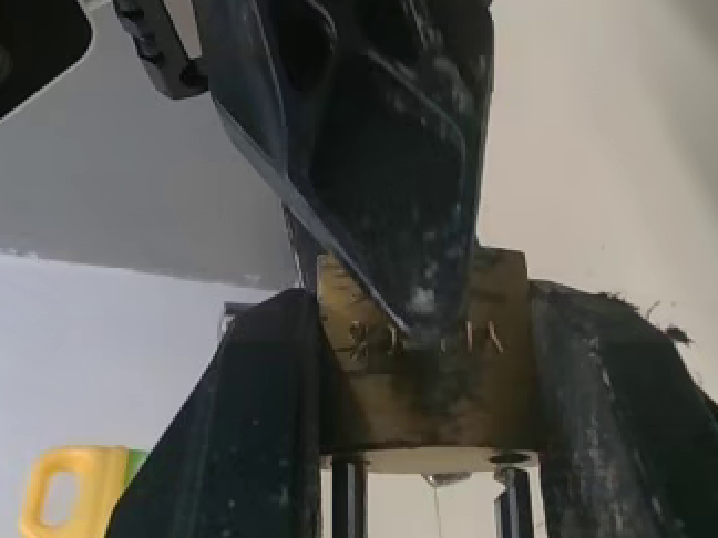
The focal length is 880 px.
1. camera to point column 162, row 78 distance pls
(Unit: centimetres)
About 14.2 centimetres.
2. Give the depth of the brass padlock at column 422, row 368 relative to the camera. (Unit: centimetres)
Maybe 8.7 centimetres.
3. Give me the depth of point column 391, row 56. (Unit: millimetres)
Estimated at 83 millimetres.
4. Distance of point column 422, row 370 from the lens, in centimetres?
Depth: 8.6 centimetres.
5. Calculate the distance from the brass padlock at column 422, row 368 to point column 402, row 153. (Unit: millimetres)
roughly 21 millimetres
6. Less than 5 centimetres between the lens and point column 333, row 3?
no
